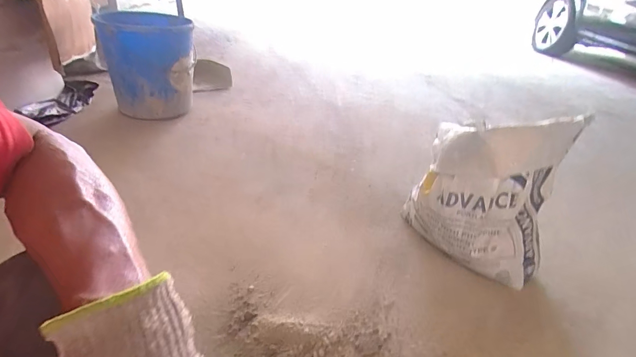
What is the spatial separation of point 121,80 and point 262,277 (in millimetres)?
1061

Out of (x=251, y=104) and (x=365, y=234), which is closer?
(x=365, y=234)

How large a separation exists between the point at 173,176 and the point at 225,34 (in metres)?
1.900

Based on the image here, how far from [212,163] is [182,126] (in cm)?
30.8

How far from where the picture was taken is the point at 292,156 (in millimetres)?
1246

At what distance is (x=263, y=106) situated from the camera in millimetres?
1552

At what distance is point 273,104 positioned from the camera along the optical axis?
156.7cm

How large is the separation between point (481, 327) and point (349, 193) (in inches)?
18.63

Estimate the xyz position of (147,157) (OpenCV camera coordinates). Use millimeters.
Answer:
(-563, -69, 1155)

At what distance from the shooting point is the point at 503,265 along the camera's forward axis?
797mm

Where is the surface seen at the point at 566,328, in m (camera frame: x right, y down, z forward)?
(0.515, 0.312, 0.722)

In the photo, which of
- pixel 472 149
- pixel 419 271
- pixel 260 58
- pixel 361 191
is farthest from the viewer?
pixel 260 58

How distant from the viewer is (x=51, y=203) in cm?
25.2

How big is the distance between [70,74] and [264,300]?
4.752 feet

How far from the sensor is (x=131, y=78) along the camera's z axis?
1278 mm

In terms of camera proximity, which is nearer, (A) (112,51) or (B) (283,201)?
(B) (283,201)

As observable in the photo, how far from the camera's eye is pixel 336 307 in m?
0.704

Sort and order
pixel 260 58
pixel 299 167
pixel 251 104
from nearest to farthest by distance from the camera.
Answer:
pixel 299 167 < pixel 251 104 < pixel 260 58

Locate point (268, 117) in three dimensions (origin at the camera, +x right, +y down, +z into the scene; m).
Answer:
(-0.211, -0.260, 1.488)

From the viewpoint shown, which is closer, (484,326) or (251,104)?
(484,326)

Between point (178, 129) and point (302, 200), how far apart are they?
61.2cm

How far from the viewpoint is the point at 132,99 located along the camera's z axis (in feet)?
4.433

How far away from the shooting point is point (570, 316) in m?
0.751
